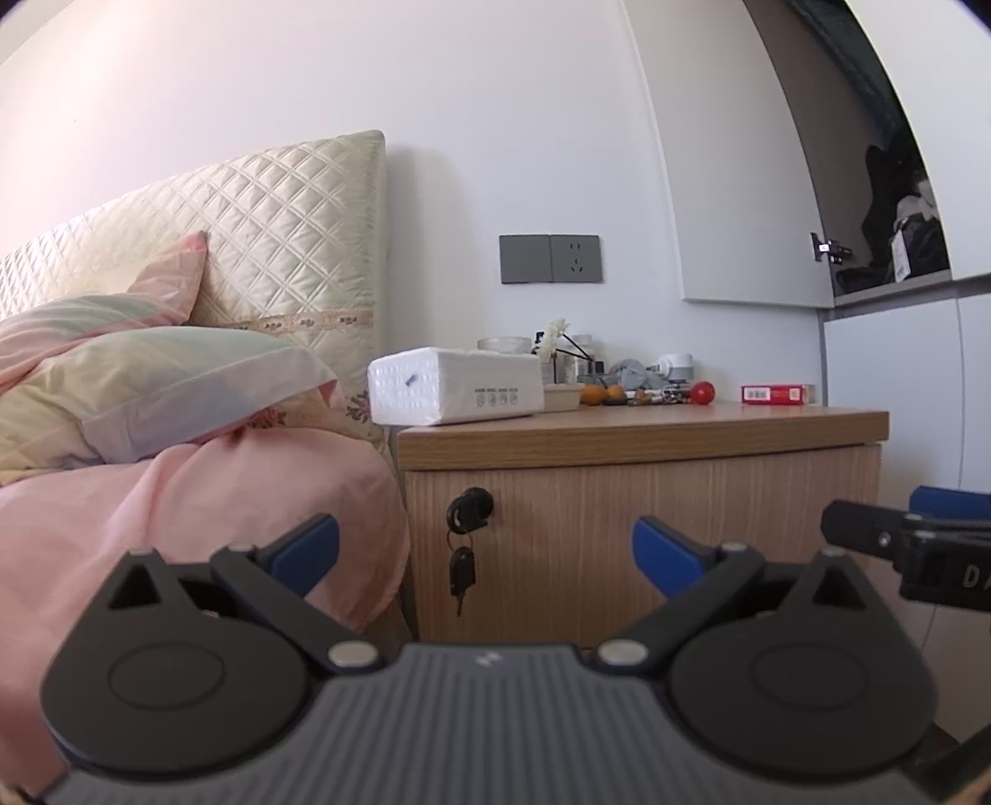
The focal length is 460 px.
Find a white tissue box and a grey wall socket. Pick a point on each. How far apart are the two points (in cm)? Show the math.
White tissue box: pixel (418, 387), depth ≈ 33.7 cm
Grey wall socket: pixel (576, 256), depth ≈ 72.4 cm
Gap across the image ≈ 30.9 cm
Depth gap = 72.4 − 33.7 = 38.7 cm
Distance = √(gap across the image² + depth gap²) = √(30.9² + 38.7²) = 49.5 cm
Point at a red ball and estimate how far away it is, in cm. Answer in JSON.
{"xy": [703, 392], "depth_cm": 50.8}
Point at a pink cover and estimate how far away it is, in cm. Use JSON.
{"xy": [187, 501], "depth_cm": 21.3}
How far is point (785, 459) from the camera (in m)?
0.287
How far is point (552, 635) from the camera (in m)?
0.301
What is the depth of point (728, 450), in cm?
28.3
